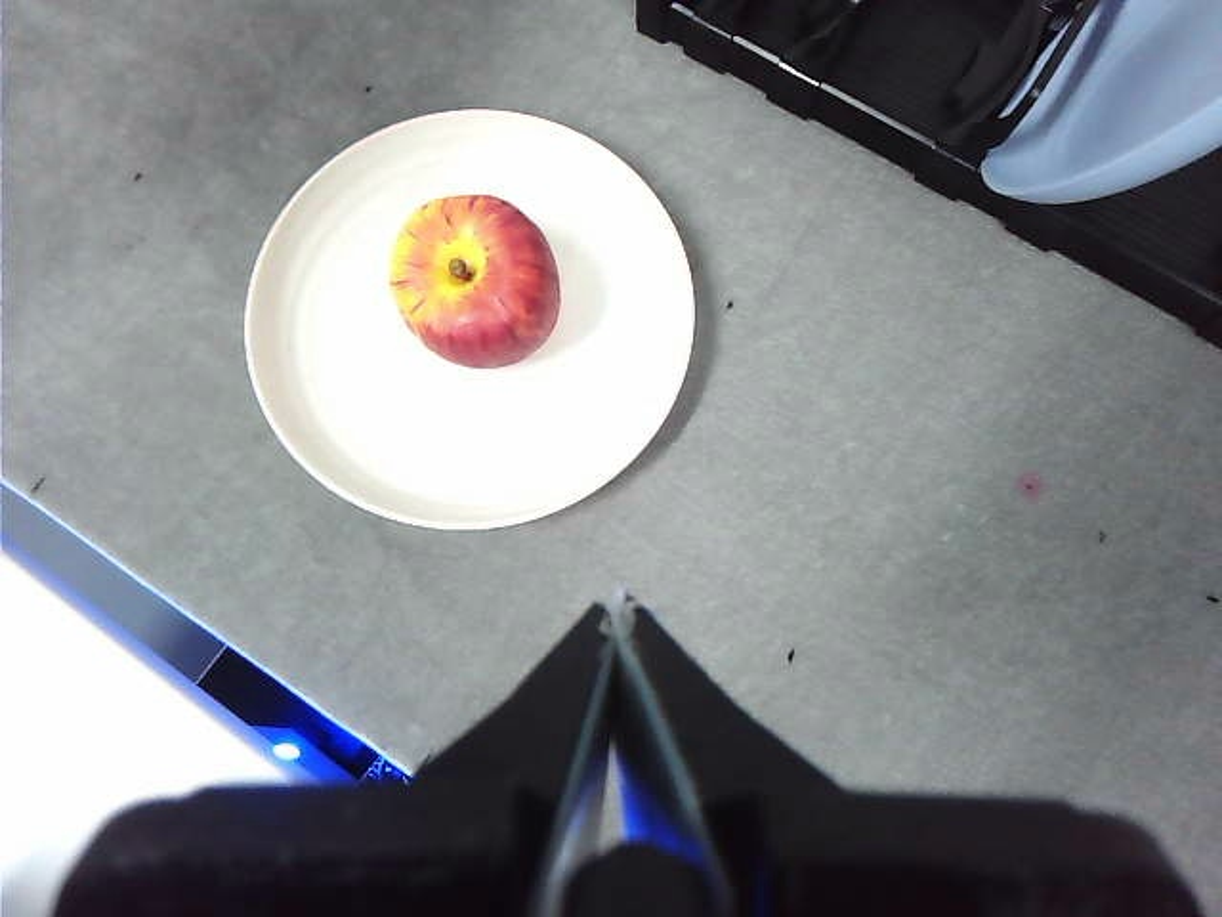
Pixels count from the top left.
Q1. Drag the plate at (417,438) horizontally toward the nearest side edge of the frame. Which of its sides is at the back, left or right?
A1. right

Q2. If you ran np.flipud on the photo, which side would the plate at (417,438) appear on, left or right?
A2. left

